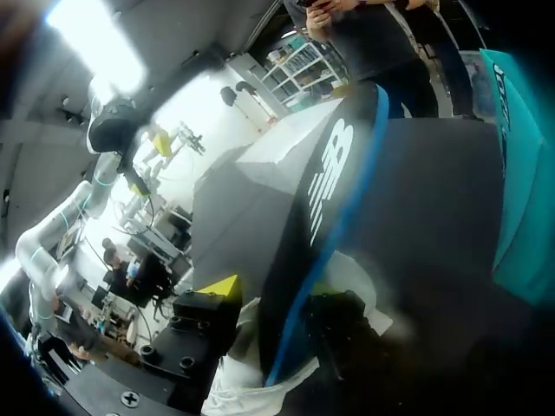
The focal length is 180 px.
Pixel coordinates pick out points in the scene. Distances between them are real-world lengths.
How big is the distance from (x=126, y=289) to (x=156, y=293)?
1.543ft

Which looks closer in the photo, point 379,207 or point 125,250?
point 379,207

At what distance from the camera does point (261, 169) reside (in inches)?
18.74

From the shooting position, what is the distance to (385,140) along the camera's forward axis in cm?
32.3

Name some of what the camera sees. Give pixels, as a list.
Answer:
- insole (321, 199)
- sneaker (235, 391)

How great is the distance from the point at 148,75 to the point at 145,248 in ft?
13.796

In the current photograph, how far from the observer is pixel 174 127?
1326 mm

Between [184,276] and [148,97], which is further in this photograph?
[148,97]

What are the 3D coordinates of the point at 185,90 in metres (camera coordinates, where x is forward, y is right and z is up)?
(3.506, -2.176, 3.005)

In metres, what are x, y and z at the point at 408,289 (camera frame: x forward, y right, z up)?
(0.141, 0.147, -0.086)

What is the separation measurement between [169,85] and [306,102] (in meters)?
3.409

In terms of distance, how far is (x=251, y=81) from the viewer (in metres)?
4.049

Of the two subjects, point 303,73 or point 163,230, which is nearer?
point 303,73

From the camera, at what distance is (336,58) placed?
2237mm

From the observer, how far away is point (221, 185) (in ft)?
3.531

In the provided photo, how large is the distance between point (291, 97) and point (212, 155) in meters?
2.533

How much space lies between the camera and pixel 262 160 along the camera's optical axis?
1.402 ft

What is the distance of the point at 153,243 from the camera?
183.2 centimetres
